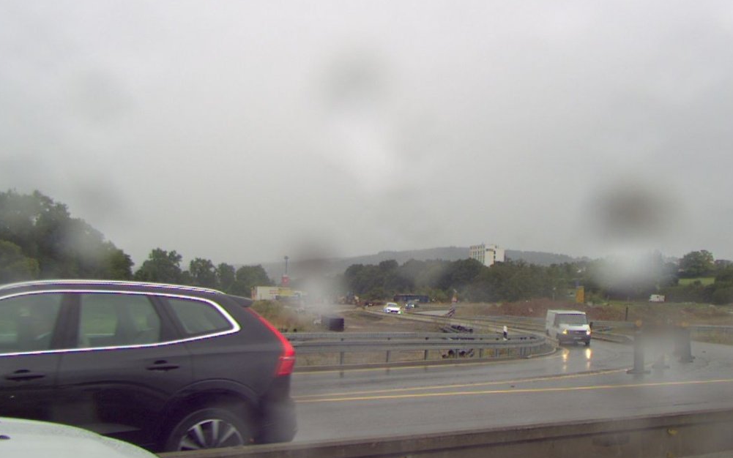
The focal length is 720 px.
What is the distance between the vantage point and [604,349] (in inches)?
912

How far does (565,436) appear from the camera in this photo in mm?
5969

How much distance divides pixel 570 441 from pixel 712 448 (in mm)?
1856

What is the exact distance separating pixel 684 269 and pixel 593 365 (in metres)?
4.02

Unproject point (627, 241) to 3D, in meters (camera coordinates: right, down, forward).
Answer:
(8.59, 0.44, 23.31)

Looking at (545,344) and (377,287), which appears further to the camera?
(545,344)

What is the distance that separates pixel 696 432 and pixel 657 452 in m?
0.67

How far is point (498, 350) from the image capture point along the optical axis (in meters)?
29.5

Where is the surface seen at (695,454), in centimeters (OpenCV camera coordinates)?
(323, 210, 678)

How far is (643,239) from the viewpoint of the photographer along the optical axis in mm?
23160

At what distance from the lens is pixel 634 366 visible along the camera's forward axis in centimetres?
2001

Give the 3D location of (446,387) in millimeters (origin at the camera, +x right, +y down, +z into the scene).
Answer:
(1615, 2916, 13485)

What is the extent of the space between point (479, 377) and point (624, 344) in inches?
369

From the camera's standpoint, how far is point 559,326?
146ft

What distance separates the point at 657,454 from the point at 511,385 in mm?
8072

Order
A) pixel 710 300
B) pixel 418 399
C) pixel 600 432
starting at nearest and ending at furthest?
pixel 600 432, pixel 418 399, pixel 710 300

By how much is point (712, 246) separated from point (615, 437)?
18329 mm

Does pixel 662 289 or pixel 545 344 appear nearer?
pixel 662 289

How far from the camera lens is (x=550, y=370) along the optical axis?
59.5ft

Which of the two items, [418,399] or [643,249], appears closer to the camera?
[418,399]

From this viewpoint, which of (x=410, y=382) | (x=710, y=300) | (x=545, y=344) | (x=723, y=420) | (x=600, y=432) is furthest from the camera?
(x=545, y=344)

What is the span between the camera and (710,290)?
879 inches

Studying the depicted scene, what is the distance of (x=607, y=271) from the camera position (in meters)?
23.5
